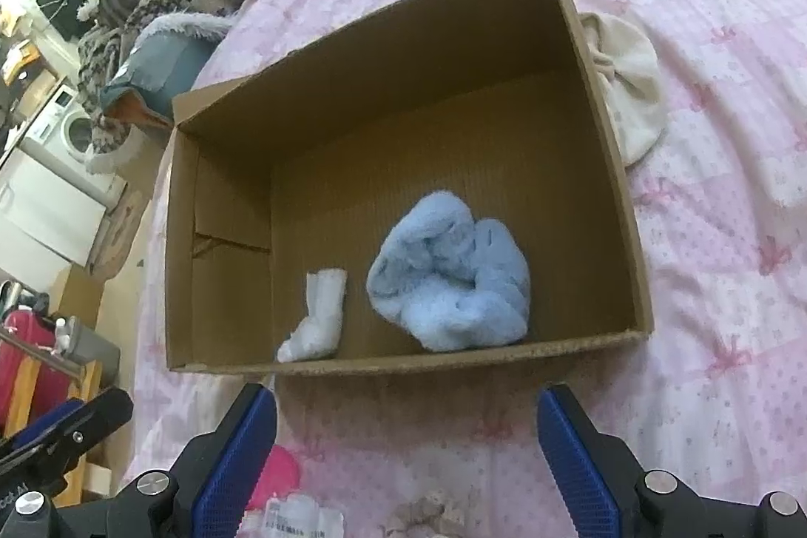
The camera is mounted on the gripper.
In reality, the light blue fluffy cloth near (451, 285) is 0.088 m wide.
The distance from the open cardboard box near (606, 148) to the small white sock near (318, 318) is 0.225 m.
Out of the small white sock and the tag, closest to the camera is the tag.
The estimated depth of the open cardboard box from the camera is 0.158 m.
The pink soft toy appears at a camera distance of 0.271 m.
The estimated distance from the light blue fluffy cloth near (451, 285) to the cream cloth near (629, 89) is 0.196 m.
